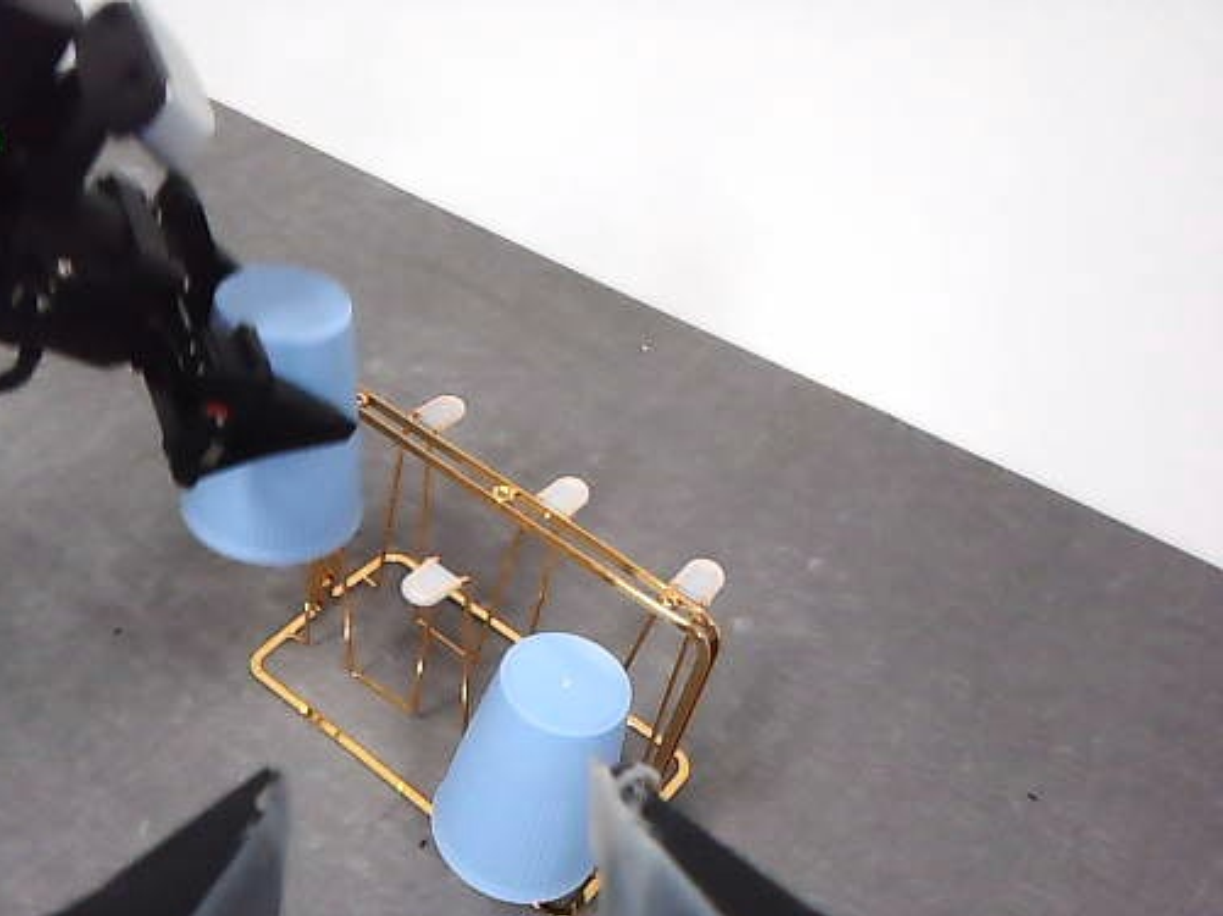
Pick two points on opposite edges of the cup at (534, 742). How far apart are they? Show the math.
Physical span ~ 12.4 cm
Edges: (498, 896), (561, 633)
Span in the image = sqrt((561 - 498)**2 + (896 - 633)**2) = 270 px
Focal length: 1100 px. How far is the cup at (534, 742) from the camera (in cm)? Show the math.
Depth = focal length * physical span / span in the image = 1100 * 12.4 / 270 = 50.5 cm
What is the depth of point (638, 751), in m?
0.61
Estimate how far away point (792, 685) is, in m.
0.65
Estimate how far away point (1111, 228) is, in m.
0.69
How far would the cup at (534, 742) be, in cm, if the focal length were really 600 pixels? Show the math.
Depth = focal length * physical span / span in the image = 600 * 12.4 / 270 = 27.6 cm
